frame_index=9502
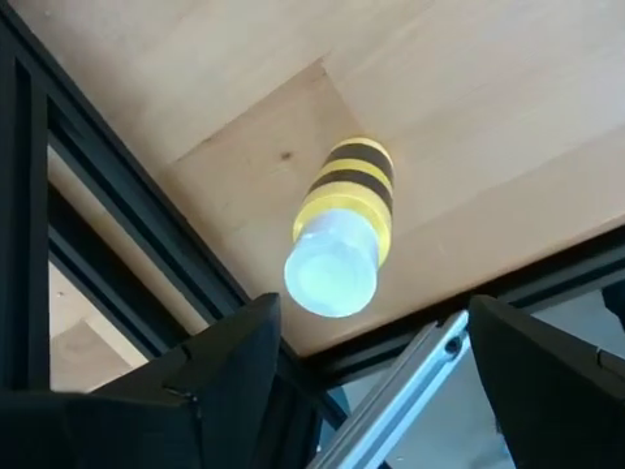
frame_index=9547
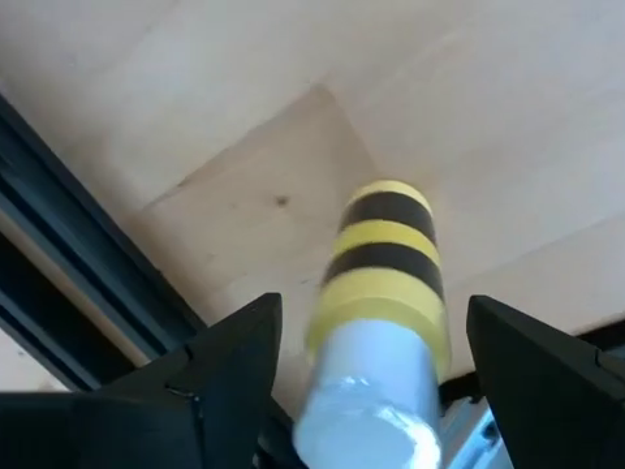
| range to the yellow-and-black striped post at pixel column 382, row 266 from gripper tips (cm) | 1.9 |
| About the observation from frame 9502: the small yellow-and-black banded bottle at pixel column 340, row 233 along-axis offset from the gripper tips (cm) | 1.7 |
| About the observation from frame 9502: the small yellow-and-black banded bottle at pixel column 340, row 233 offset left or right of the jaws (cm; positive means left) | 0.9 |
